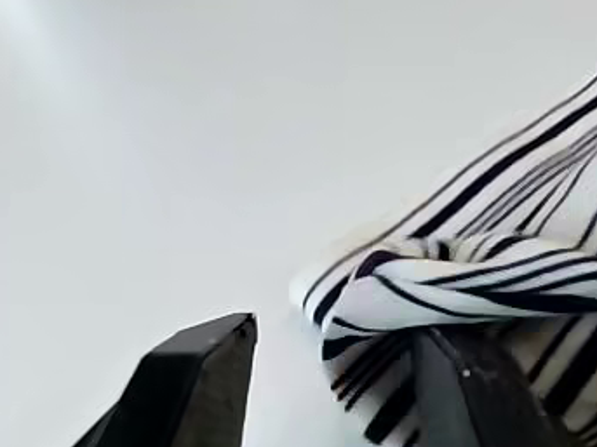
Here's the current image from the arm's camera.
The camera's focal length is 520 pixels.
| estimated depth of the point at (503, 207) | 12.5 cm. |
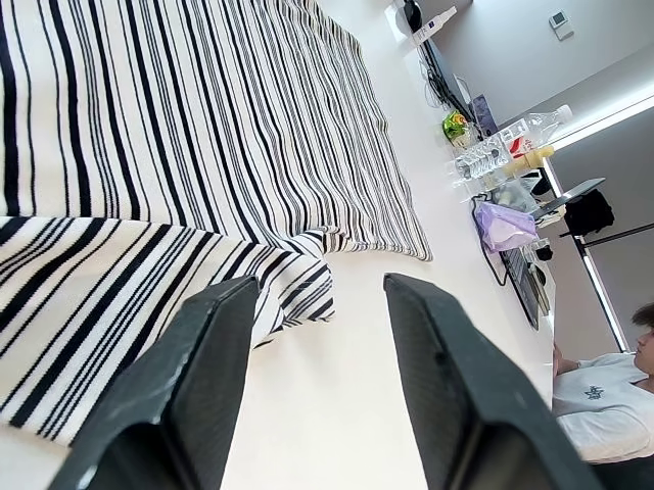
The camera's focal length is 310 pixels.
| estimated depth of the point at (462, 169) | 70.8 cm. |
